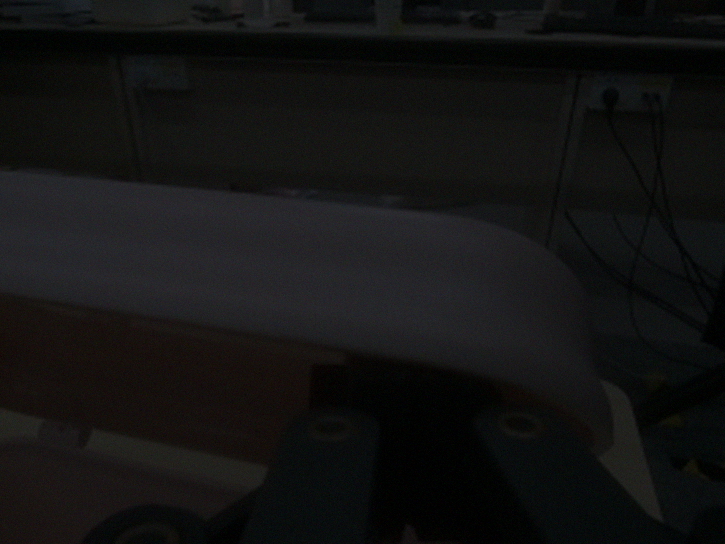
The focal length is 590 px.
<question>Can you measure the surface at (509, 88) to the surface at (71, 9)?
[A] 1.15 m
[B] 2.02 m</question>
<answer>[A] 1.15 m</answer>
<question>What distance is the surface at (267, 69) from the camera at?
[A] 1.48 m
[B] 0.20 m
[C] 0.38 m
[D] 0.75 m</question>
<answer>[A] 1.48 m</answer>
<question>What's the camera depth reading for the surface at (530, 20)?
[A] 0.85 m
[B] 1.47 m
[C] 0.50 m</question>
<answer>[B] 1.47 m</answer>
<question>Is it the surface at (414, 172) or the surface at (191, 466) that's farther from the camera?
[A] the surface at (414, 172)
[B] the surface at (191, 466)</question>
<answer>[A] the surface at (414, 172)</answer>
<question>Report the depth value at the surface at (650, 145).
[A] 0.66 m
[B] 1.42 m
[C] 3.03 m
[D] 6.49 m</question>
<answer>[B] 1.42 m</answer>
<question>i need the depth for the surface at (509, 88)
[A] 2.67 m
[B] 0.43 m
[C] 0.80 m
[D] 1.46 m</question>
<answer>[D] 1.46 m</answer>
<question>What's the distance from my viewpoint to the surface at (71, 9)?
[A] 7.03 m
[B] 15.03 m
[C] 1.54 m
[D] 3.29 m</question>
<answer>[C] 1.54 m</answer>
